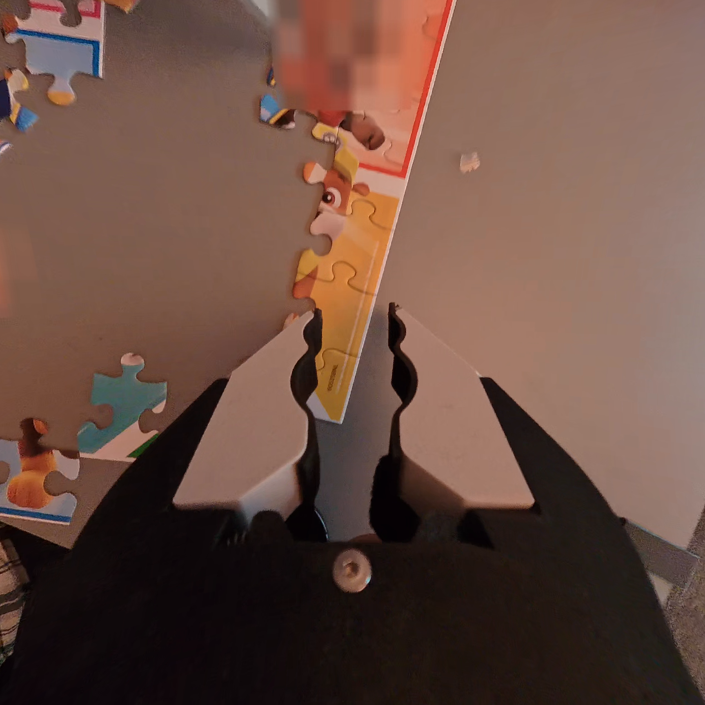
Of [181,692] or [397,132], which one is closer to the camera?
[181,692]

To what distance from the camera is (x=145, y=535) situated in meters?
0.058

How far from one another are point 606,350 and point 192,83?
0.802ft

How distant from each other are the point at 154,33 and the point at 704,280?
30.3cm

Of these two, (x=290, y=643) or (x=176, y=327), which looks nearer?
(x=290, y=643)

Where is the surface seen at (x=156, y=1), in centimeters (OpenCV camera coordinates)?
(-9.3, -16.7, 15.2)

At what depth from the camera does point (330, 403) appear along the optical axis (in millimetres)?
161

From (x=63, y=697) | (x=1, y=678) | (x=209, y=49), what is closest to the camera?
(x=63, y=697)

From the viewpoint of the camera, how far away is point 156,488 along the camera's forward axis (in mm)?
66

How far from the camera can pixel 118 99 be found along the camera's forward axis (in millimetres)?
152

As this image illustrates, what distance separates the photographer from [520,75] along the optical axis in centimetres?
16.3

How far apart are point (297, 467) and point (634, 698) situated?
5.6 centimetres

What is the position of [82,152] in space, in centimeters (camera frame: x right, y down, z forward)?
(-12.6, -9.4, 15.1)

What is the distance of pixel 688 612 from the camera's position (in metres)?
0.948

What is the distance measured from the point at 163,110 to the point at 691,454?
1.040 feet

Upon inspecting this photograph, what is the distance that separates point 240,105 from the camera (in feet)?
0.510

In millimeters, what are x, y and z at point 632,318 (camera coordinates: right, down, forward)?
(146, -18, 170)

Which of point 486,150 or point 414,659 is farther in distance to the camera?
point 486,150

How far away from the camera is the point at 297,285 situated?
0.523ft

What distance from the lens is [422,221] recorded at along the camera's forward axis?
0.533ft

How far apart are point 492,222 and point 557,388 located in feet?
0.299

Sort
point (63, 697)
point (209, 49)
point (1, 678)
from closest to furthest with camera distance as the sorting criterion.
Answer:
1. point (63, 697)
2. point (209, 49)
3. point (1, 678)

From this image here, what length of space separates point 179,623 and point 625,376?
0.682 ft
